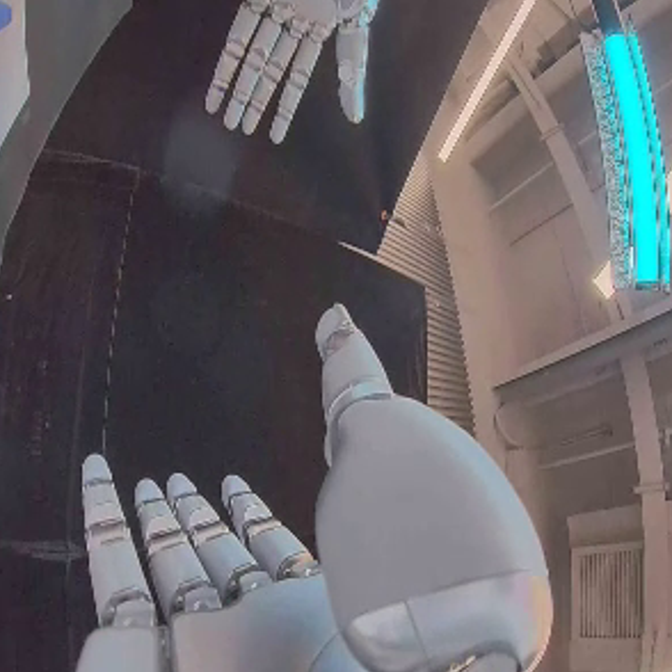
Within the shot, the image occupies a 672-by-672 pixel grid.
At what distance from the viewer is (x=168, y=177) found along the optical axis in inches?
31.23

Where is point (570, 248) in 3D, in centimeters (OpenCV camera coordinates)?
(187.4, -63.0, 205.8)

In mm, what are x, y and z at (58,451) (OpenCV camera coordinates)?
(-672, 197, 534)

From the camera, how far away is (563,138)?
1712 mm

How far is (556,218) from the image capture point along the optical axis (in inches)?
83.87

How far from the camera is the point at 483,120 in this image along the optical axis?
2.480 m

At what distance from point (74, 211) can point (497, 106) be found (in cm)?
308.7

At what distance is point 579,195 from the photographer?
167.8 centimetres

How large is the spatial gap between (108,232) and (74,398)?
36.4 cm

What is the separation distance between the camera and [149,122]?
2.352 feet

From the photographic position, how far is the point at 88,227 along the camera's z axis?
65.2 cm

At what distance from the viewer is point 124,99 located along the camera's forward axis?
2.163 feet

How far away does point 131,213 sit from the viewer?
711 mm

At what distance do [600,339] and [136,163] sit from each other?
79.58 inches

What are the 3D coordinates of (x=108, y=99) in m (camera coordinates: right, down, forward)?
(-0.616, -0.553, 0.635)
